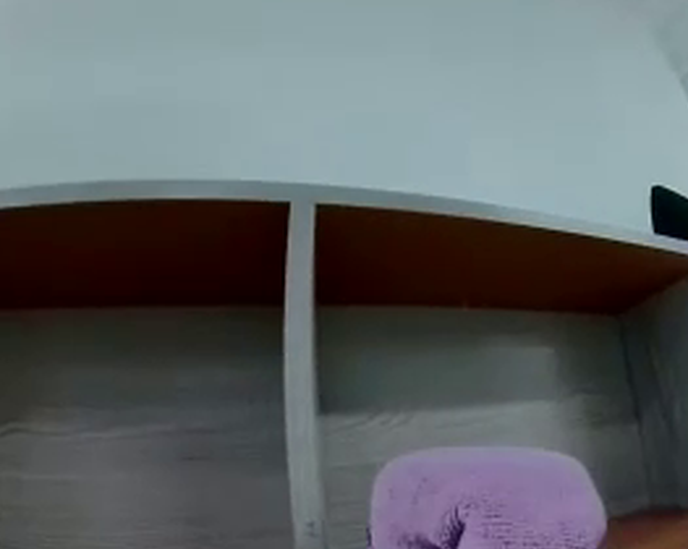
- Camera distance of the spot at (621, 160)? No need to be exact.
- About 452 mm.
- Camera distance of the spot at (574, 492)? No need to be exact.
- About 79 mm.
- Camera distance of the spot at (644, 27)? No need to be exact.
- About 695 mm.
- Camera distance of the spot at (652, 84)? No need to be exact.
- About 572 mm.
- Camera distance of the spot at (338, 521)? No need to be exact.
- About 254 mm.
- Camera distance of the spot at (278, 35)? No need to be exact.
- About 477 mm.
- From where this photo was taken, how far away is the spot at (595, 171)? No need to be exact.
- About 434 mm.
